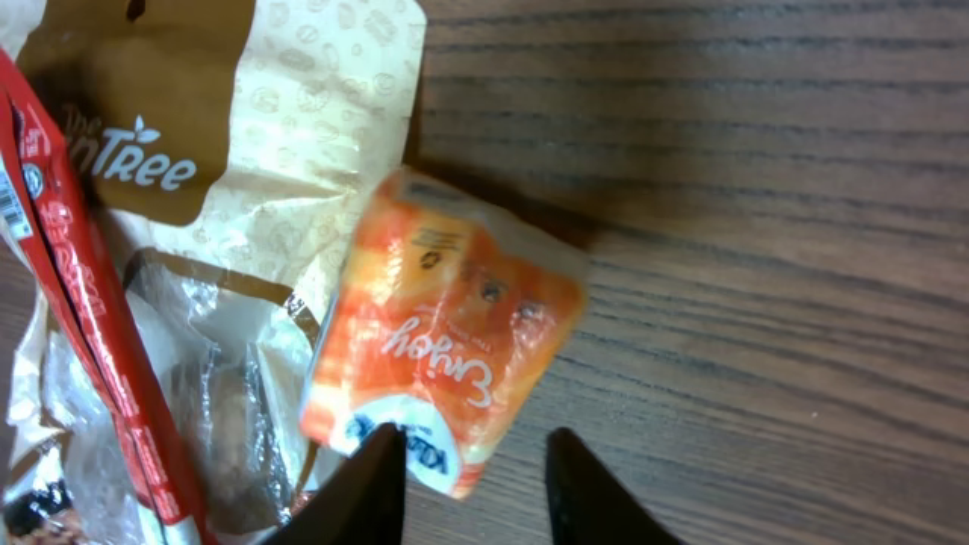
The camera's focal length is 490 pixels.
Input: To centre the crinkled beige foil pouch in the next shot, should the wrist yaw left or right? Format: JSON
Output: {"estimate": "left"}
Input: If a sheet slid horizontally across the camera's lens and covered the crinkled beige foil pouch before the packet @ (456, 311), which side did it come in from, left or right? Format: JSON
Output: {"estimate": "left"}
